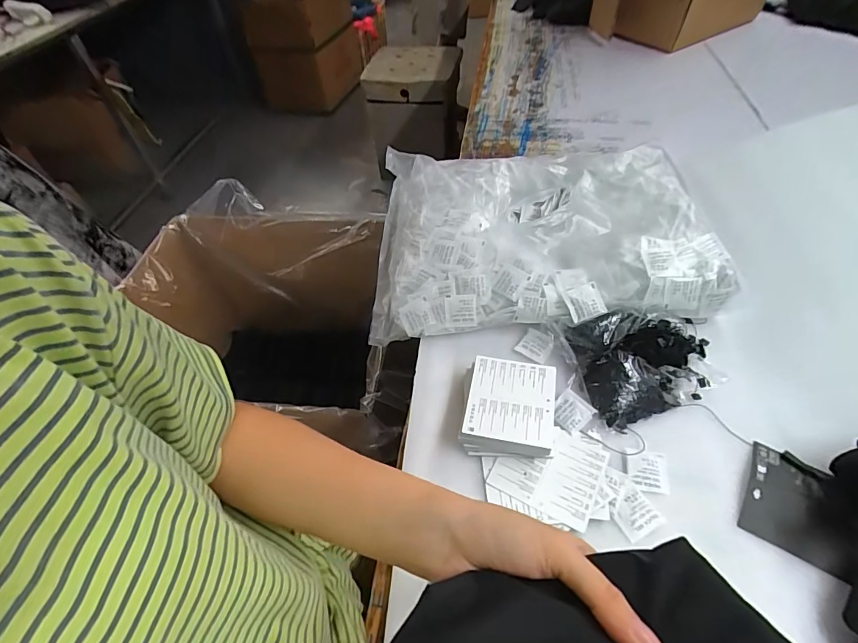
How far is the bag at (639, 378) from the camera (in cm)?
48.1
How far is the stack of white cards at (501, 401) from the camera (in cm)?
46.4
